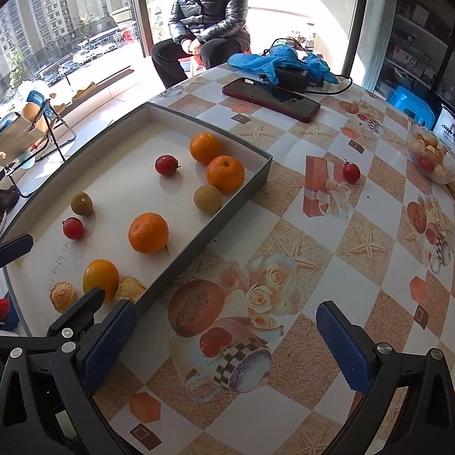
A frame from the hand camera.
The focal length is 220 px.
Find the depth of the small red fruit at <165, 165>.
211 mm
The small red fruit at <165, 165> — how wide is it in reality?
23 mm
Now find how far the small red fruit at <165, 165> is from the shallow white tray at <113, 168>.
82 mm
